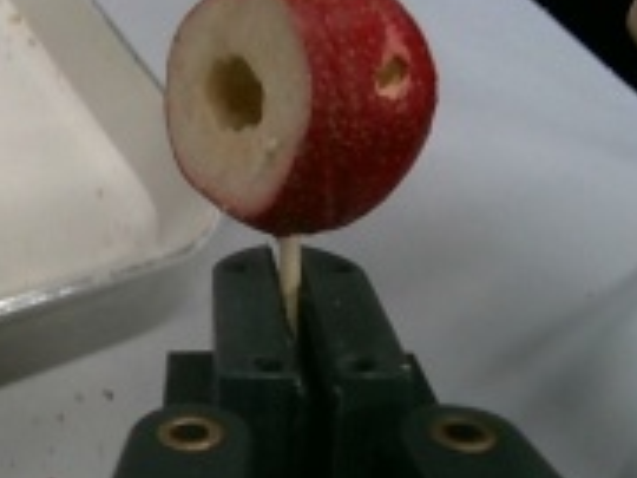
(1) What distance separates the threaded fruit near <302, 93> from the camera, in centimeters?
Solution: 7.7 cm.
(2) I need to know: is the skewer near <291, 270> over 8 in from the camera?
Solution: No.
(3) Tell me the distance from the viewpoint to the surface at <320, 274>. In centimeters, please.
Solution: 9.6 cm.
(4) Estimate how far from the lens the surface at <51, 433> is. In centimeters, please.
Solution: 13.0 cm.
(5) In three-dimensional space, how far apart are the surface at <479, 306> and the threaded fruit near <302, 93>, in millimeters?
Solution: 163 mm.
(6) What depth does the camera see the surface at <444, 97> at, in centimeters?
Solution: 31.2 cm.
